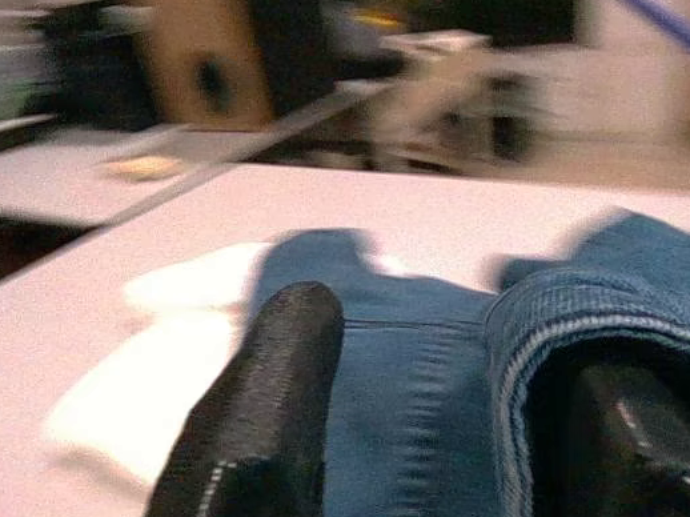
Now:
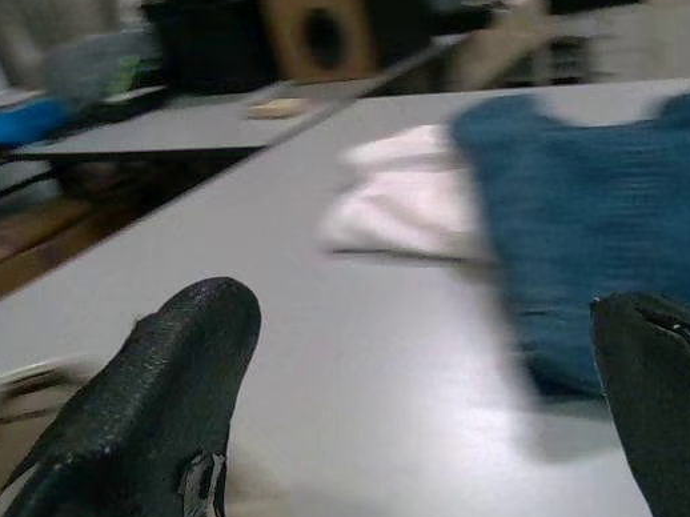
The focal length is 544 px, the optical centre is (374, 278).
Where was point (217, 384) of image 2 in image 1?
on the gripper
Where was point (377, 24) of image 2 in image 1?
[269, 75]
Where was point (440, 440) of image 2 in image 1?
out of view
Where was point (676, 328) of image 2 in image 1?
on the gripper
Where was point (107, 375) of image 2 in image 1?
on the gripper
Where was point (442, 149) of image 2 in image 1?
[252, 295]
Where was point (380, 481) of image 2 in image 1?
out of view
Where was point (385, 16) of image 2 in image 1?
[280, 66]
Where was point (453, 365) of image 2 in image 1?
out of view
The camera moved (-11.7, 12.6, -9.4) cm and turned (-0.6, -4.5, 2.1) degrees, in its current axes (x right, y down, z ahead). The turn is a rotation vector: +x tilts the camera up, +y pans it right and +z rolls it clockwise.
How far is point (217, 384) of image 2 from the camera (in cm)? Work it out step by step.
Same point in image 1: it moves with the camera, so can't triangulate
Estimated depth ≈ 8.1 cm
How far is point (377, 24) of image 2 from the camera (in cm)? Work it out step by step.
Same point in image 1: (269, 75)
Lens distortion: small
Corrected for the turn = (269, 75) rotated by (0.6, 4.5, -2.1) degrees = (305, 74)
Parallax in x = 305 − 377 = -72 px
Pixels from centre = 305 − 374 = -69 px
Depth = (focal length × move right − pixels from centre × move ahead) ÷ parallax = (544 × (-11.7) − (-69) × (-9.4)) ÷ (-72) = (-6364.8 − 648.6) ÷ (-72) = -7013.4 ÷ (-72) = 97.4 cm
